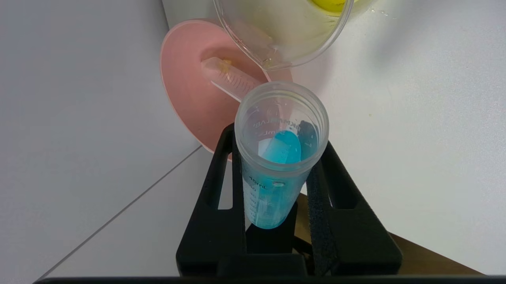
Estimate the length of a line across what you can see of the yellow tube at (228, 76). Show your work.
Real size ≈ 2.8 cm
Opposite edges: (220, 89), (235, 67)
Apparent size = √((235 − 220)² + (89 − 67)²) = 27 px
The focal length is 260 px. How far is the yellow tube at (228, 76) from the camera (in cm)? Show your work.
Depth = focal length × real size / apparent size = 260 × 2.8 / 27 = 27.0 cm
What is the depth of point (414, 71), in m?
0.205
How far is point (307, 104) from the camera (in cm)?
10.1
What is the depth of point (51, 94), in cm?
24.8
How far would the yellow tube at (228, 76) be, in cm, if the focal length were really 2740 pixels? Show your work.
Depth = focal length × real size / apparent size = 2740 × 2.8 / 27 = 284.1 cm
